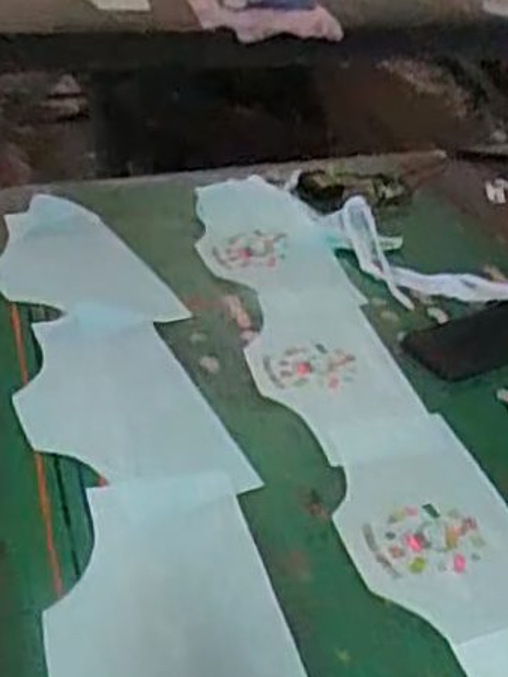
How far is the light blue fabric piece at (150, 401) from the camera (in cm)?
89.0
